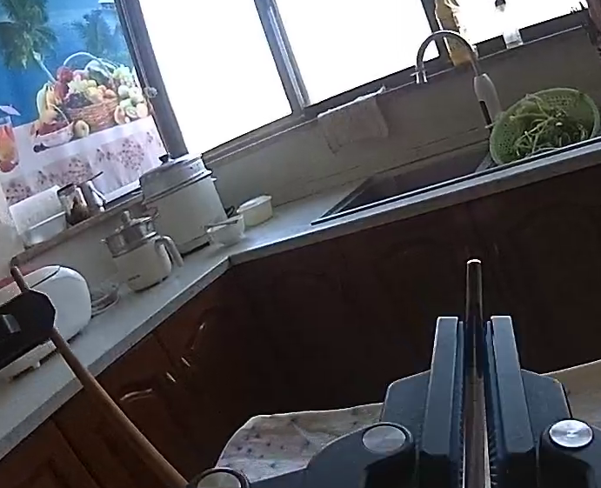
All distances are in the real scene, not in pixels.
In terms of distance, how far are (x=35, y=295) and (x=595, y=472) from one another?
0.22 metres

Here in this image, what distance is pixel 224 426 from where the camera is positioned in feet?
4.46

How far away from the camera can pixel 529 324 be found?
3.918 ft

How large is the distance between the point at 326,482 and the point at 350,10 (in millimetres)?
2015

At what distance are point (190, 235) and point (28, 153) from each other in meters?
0.70

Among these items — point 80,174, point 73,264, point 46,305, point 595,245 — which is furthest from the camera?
point 80,174

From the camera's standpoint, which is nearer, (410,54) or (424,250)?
(424,250)

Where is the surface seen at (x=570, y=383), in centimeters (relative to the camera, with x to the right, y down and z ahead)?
(23.2, 13.0, 42.1)

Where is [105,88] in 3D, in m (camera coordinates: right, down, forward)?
(-0.872, -0.621, 2.135)

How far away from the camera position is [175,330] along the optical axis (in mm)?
1325

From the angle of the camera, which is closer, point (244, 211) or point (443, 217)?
point (443, 217)

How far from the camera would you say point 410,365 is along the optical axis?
139.8cm

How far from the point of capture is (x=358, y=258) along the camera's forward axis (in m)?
1.34

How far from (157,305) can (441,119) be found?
40.43 inches

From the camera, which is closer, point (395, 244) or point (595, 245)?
point (595, 245)

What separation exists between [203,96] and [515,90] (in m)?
1.38

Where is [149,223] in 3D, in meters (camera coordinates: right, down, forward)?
(-0.461, -0.053, 1.574)

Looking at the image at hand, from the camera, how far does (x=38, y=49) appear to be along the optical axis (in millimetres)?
1843

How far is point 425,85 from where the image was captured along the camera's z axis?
162.4 cm

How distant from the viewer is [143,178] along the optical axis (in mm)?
1858

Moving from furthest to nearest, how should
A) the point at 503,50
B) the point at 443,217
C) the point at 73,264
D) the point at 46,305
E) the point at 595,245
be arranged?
the point at 73,264 → the point at 503,50 → the point at 443,217 → the point at 595,245 → the point at 46,305

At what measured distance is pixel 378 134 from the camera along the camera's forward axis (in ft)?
5.75

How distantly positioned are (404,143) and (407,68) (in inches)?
11.86
